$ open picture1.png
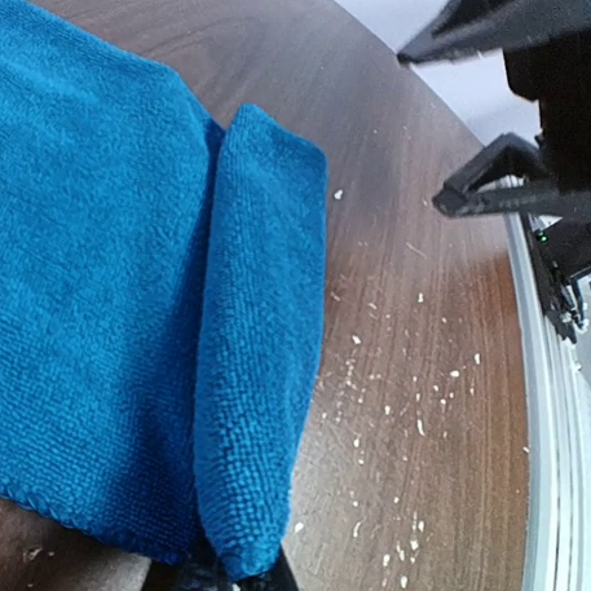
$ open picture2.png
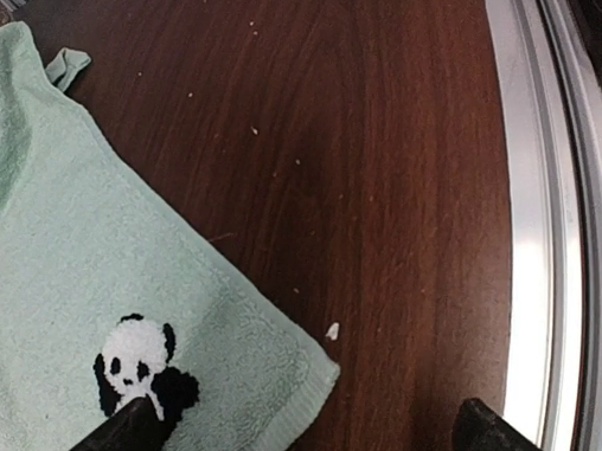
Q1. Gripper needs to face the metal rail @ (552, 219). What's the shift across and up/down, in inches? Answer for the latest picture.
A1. right: 3.8 inches, up: 1.2 inches

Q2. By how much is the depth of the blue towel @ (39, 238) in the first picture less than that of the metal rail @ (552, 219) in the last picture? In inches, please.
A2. 1.4 inches

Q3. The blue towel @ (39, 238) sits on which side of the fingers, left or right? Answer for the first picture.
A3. left

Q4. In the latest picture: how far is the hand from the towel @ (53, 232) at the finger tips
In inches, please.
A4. about 7.9 inches

